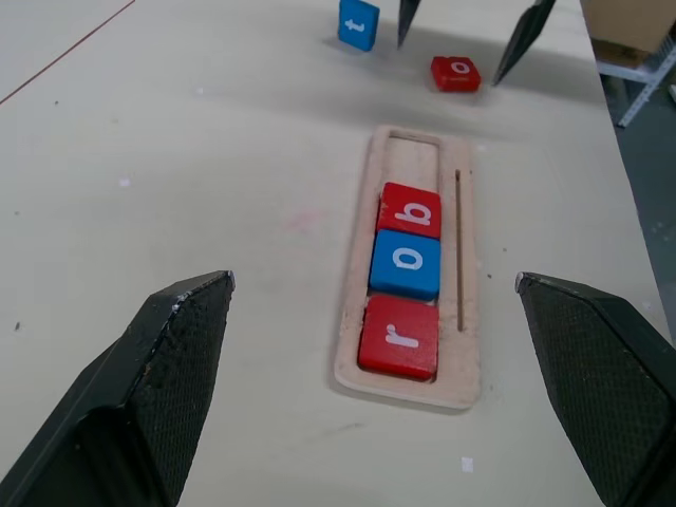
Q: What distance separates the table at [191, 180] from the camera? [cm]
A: 20
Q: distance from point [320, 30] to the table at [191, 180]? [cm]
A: 18
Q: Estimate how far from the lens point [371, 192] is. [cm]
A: 21
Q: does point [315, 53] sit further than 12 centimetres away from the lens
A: Yes.
